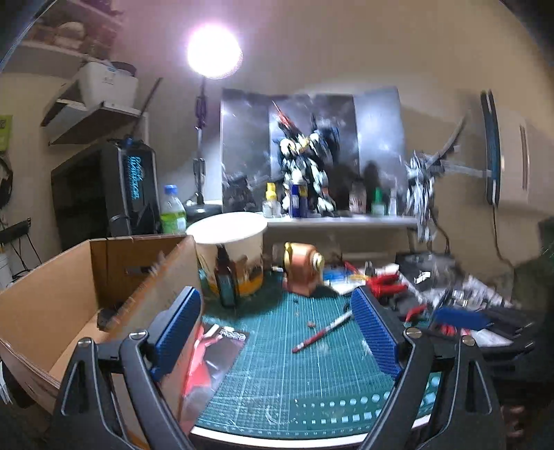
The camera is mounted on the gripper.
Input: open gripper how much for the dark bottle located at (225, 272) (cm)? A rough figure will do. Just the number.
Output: 4
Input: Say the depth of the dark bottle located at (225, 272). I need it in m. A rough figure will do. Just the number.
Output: 0.37
